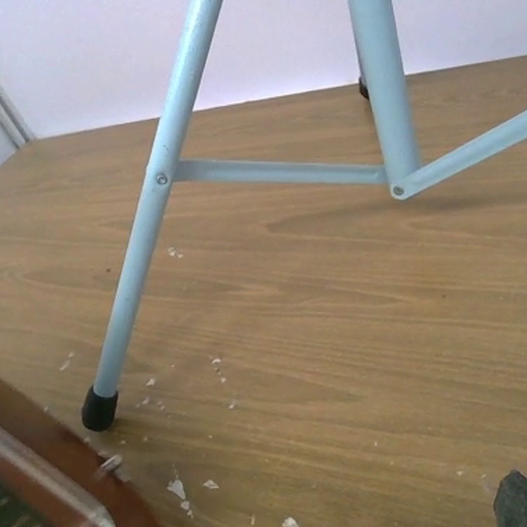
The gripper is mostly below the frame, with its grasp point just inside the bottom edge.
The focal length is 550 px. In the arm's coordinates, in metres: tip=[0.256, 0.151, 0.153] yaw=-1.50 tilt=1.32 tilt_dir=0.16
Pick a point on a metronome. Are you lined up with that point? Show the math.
Metronome: pixel (0, 464)
Where the gripper would land, going straight down: below the picture
Error right in the picture: about -0.087 m
Error up in the picture: about 0.045 m
Picture right, in the arm's axes = (cos(yaw), sin(yaw)) = (cos(-1.50), sin(-1.50)) = (0.071, -0.997)
Picture up, in the arm's axes = (-sin(yaw), cos(yaw)) = (0.997, 0.071)
Move = error right * picture right + error up * picture up = -0.087 * (0.071, -0.997) + 0.045 * (0.997, 0.071) = (0.039, 0.090) m
Goal = tip + move = (0.256, 0.151) + (0.039, 0.090) = (0.295, 0.241) m
Length of the move = sqrt(0.039^2 + 0.090^2) = 0.098 m
Lined up (within 0.02 m)? 0.098 >= 0.02, so no
